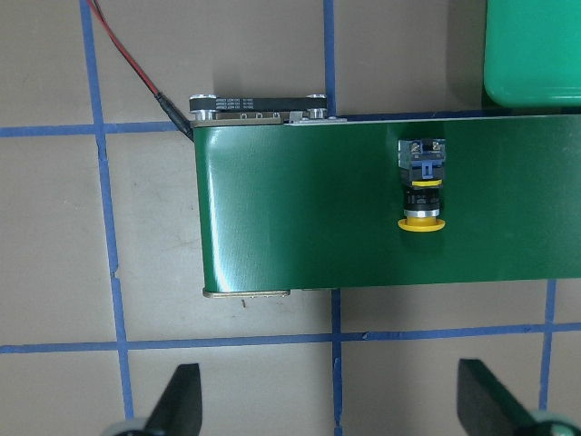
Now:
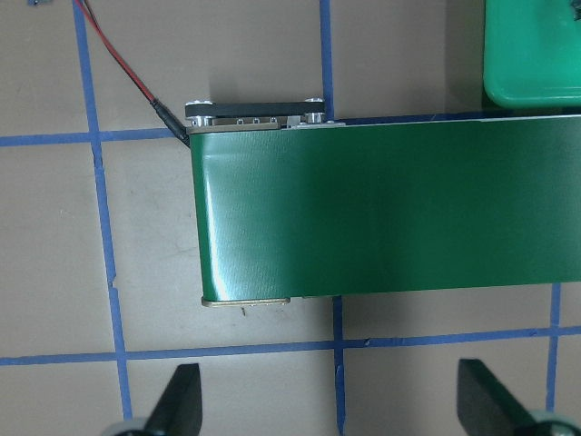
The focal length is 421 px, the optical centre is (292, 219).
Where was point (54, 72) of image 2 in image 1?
[60, 64]
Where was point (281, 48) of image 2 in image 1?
[285, 44]
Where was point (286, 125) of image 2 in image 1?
[288, 120]
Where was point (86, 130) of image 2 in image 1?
[91, 122]
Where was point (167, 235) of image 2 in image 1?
[169, 227]
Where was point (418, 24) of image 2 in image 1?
[420, 22]
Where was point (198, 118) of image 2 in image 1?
[202, 112]
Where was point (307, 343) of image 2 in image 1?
[305, 336]
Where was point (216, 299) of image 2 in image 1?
[218, 290]
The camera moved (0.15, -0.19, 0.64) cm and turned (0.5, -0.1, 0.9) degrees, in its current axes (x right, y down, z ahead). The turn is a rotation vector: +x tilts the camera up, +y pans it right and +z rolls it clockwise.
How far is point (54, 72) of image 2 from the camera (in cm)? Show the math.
Same point in image 1: (60, 64)
Lens distortion: small
Without the rotation = (60, 64) rotated by (-0.5, 0.1, -0.9) degrees = (59, 72)
Parallax in x = 59 - 54 = 5 px, too small to triangulate
Estimated depth ≈ 41.4 cm
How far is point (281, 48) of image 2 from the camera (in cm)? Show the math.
Same point in image 1: (285, 44)
Lens distortion: small
Without the rotation = (285, 44) rotated by (-0.5, 0.1, -0.9) degrees = (283, 48)
Parallax in x = 283 - 281 = 2 px, too small to triangulate
Estimated depth ≈ 41.3 cm
